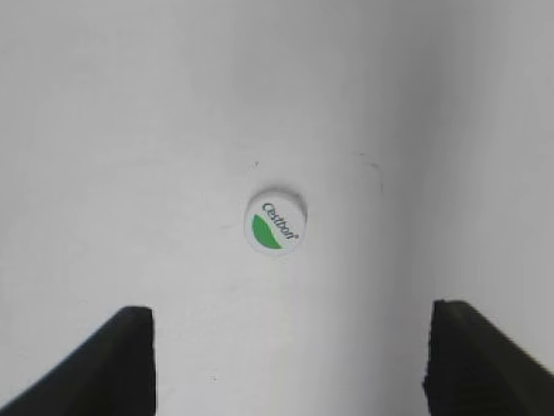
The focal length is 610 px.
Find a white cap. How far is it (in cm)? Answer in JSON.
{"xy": [275, 215], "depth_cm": 29.3}
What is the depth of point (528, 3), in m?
0.285
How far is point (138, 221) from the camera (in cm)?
30.9
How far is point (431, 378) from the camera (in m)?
0.119
